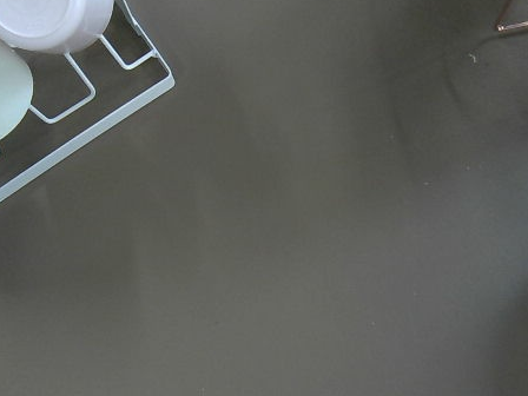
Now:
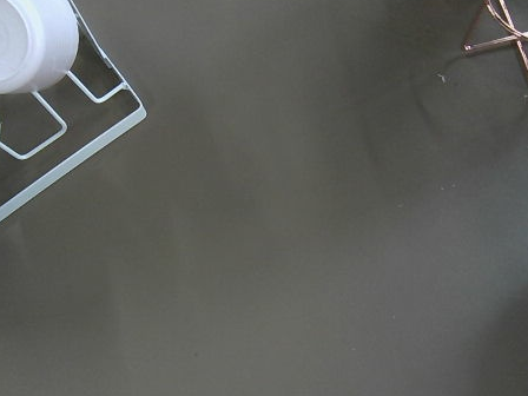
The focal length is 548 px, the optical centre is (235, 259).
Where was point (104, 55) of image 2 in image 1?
[134, 22]
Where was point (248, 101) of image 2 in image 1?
[277, 74]
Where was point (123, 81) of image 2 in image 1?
[152, 49]
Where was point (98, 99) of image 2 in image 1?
[127, 66]
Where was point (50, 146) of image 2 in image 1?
[78, 111]
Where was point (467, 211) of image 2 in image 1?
[492, 192]
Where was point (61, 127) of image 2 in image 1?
[90, 93]
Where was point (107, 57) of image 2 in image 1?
[138, 24]
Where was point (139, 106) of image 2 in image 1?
[168, 75]
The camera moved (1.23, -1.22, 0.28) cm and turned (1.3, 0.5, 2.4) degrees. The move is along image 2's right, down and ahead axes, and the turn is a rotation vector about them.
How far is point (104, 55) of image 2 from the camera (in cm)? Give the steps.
Same point in image 1: (134, 22)
Lens distortion: small
Corrected for the turn = (134, 22) rotated by (-1.3, -0.5, -2.4) degrees = (121, 41)
Shift in x = 121 - 104 = 17 px
Pixels from centre = 121 - 235 = -114 px
Depth = (focal length * move right - pixels from centre * move ahead) / shift = (548 * 1.23 - (-114) * 0.28) / 17 = (674.04 - (-31.92)) / 17 = 705.96 / 17 = 41.5 cm
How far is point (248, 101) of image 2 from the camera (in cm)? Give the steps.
Same point in image 1: (277, 74)
Lens distortion: small
Corrected for the turn = (277, 74) rotated by (-1.3, -0.5, -2.4) degrees = (264, 86)
Shift in x = 264 - 248 = 16 px
Pixels from centre = 264 - 235 = 29 px
Depth = (focal length * move right - pixels from centre * move ahead) / shift = (548 * 1.23 - 29 * 0.28) / 16 = (674.04 - 8.12) / 16 = 665.92 / 16 = 41.6 cm
